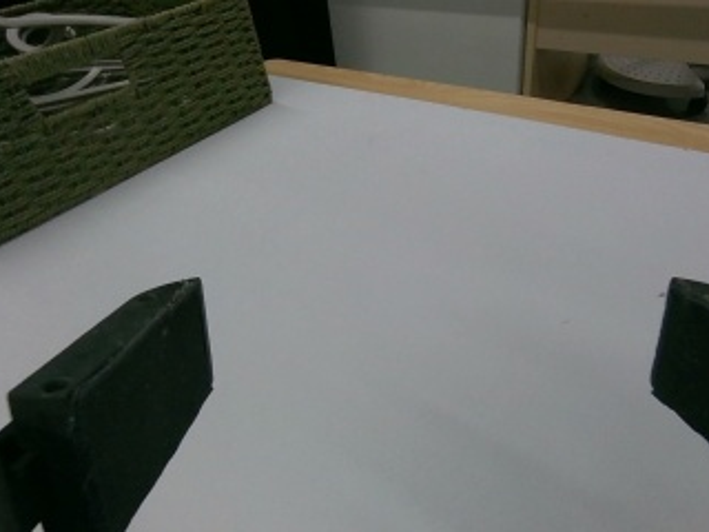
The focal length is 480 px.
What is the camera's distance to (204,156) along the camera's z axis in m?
0.478

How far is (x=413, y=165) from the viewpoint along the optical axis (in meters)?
0.407

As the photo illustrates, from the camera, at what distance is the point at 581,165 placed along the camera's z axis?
0.367m

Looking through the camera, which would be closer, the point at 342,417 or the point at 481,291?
the point at 342,417

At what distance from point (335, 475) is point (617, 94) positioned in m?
1.953

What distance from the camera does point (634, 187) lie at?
1.102 feet

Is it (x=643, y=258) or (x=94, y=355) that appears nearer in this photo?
(x=94, y=355)

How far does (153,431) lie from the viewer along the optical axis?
0.241 feet

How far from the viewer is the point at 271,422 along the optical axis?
239 millimetres

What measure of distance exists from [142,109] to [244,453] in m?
0.353

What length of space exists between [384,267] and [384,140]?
177 mm

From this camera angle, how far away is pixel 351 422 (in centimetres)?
23.2

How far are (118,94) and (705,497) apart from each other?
0.491 metres

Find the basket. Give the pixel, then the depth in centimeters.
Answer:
(54, 134), 40.8 centimeters

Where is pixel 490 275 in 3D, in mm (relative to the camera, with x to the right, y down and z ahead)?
(84, 6, 292)

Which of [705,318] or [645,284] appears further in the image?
[645,284]

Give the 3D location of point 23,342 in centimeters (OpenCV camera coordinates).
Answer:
(-20.6, 4.8, 31.3)

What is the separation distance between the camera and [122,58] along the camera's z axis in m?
0.428
